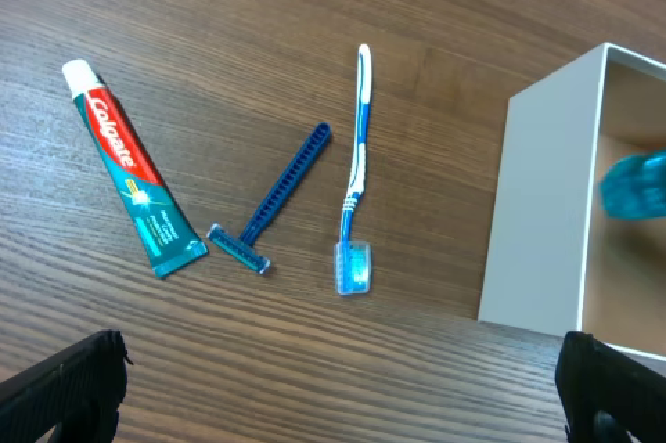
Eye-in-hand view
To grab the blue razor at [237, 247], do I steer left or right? Left, that's it.
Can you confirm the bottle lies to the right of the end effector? Yep
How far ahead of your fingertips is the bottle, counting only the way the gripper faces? Looks like 17.9 centimeters.
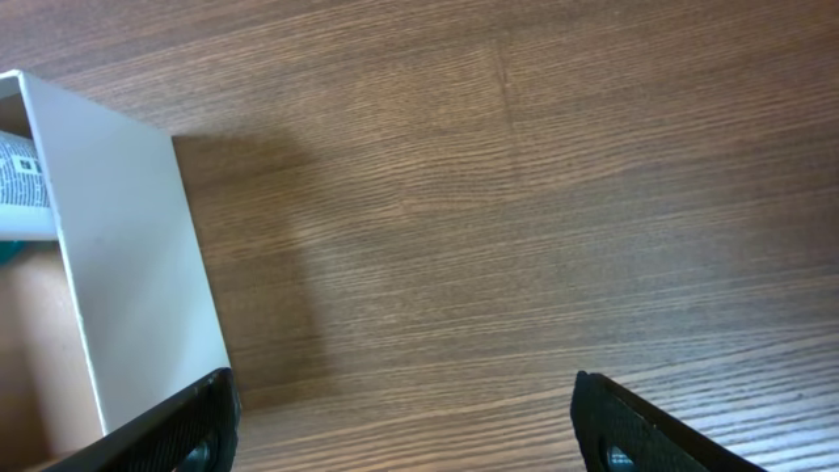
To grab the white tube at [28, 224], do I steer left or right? Left, that's it.
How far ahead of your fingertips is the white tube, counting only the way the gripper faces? Looks like 11.1 centimeters.
